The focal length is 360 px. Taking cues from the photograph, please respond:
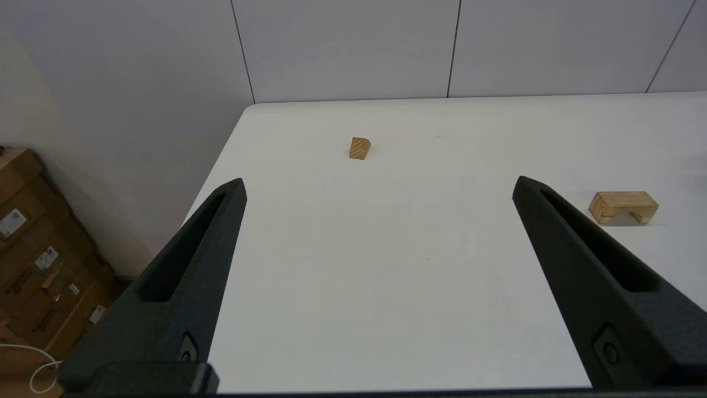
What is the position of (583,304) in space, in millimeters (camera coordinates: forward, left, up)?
(86, -55, -24)

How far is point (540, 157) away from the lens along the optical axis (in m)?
0.562

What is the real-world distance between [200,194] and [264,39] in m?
0.329

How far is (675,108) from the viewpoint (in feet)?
2.228

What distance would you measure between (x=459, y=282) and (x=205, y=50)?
0.617 metres

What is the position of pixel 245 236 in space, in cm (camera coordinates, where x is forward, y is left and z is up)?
(44.6, 14.2, -4.1)

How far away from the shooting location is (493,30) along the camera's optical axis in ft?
2.123

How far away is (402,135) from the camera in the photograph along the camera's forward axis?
625 millimetres

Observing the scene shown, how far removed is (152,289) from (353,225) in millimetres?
382

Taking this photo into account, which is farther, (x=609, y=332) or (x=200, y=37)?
(x=200, y=37)

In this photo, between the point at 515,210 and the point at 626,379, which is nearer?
the point at 626,379

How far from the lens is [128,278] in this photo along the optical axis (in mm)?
1264

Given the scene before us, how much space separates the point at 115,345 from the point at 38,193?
1.164 m

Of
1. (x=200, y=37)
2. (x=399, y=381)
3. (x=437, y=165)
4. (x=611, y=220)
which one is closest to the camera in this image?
(x=399, y=381)

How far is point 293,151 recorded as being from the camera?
59.2 centimetres

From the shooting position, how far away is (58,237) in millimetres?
985

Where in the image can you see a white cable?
(33, 389)

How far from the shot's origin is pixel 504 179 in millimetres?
522
